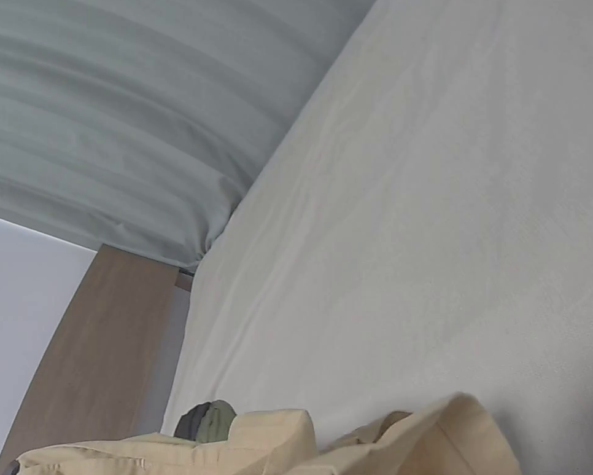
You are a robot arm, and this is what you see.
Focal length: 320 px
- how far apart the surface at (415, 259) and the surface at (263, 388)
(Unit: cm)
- 30.9 centimeters
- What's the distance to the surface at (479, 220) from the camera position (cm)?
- 29.5 centimeters
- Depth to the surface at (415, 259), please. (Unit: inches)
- 13.6 inches
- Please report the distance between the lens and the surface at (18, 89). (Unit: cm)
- 87.3 centimeters
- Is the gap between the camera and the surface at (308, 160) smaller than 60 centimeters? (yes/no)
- no
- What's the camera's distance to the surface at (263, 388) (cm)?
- 47.5 centimeters
